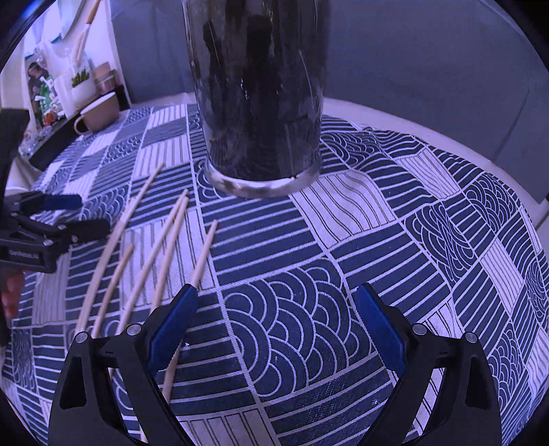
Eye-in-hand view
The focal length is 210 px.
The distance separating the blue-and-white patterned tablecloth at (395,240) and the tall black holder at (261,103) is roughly 14 centimetres.
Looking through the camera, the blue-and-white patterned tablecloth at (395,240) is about 14 centimetres away.
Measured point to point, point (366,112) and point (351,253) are 28 centimetres apart.
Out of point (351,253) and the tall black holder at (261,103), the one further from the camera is point (351,253).
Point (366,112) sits 29 centimetres from the camera.
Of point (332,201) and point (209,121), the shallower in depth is point (209,121).
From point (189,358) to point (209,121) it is 16 centimetres.
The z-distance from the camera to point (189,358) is 10 centimetres.
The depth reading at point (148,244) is 15 centimetres.
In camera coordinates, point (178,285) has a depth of 13 centimetres.
